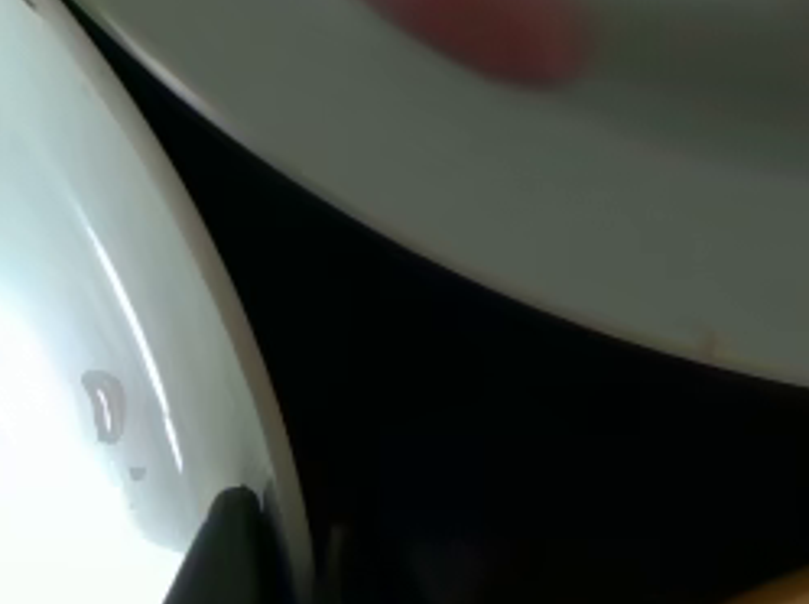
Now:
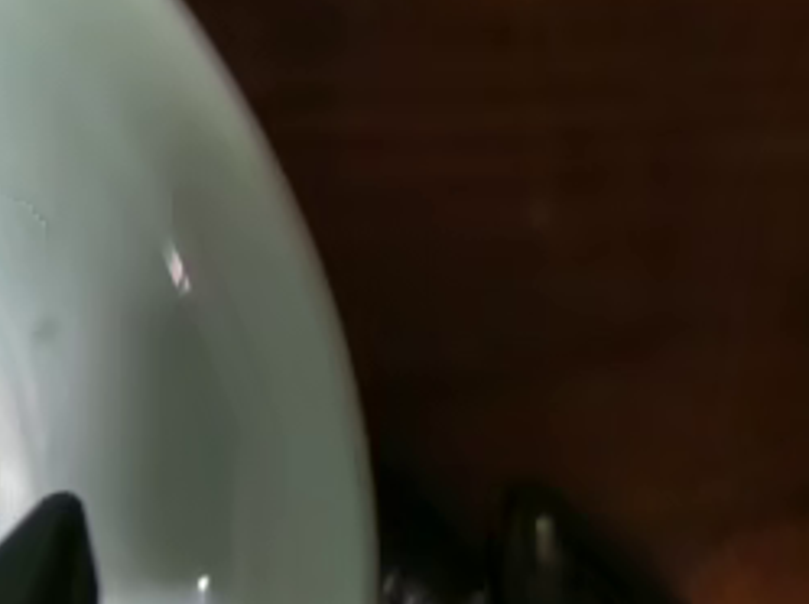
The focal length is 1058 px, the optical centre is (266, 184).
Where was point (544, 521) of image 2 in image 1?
on the gripper
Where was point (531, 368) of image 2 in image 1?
out of view
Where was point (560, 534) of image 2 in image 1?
on the gripper
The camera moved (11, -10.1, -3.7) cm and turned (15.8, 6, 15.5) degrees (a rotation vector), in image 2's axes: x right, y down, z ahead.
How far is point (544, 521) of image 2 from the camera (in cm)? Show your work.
In image 1: it moves with the camera, so can't triangulate
Depth by eye ≈ 8.2 cm
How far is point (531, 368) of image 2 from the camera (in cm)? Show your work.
In image 1: out of view, so can't triangulate
Depth by eye ≈ 13.4 cm
